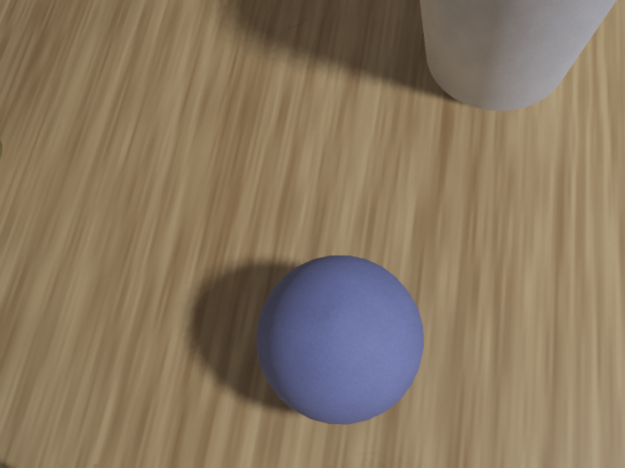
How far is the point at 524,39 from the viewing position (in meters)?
0.238

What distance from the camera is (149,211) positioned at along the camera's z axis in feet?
0.947

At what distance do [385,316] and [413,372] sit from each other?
24 millimetres

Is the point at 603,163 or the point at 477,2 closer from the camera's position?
the point at 477,2

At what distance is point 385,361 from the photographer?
0.205 meters

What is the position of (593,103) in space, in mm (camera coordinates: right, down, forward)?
(121, -56, 290)

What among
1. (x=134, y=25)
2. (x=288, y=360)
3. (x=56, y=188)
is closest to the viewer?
(x=288, y=360)

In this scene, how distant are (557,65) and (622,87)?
0.049 metres

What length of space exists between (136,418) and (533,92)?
20.5 centimetres

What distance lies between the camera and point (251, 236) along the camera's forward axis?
279 mm

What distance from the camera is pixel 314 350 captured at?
203mm

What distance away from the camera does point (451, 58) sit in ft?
0.882

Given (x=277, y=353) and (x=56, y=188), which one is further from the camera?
(x=56, y=188)

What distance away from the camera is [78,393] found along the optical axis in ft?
0.852

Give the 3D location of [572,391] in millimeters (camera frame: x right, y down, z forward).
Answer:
(94, 57, 243)

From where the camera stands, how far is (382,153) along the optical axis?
11.39 inches

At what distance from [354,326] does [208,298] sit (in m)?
0.087

